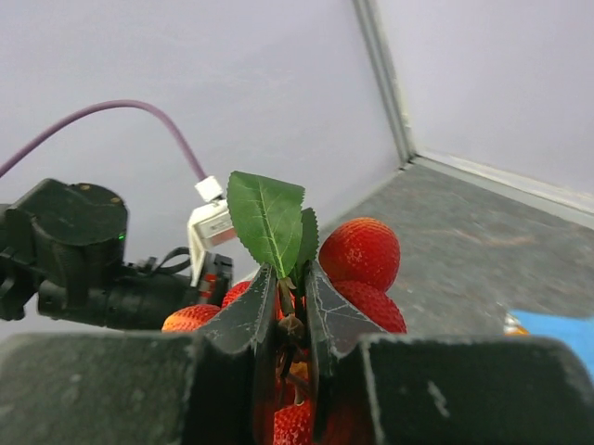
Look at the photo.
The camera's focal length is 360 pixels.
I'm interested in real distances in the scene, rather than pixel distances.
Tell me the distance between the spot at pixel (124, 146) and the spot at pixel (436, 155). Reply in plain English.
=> About 0.672 m.
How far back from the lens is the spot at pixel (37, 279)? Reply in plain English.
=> The spot at pixel (37, 279) sits about 0.272 m away.
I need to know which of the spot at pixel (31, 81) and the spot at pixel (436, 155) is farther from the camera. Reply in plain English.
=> The farther one is the spot at pixel (436, 155).
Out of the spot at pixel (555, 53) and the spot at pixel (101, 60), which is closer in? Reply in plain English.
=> The spot at pixel (555, 53) is the nearer one.
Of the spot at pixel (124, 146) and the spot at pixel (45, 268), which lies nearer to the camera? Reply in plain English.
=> That would be the spot at pixel (45, 268).
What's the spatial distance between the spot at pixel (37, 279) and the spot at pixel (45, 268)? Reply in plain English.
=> About 0.027 m apart.
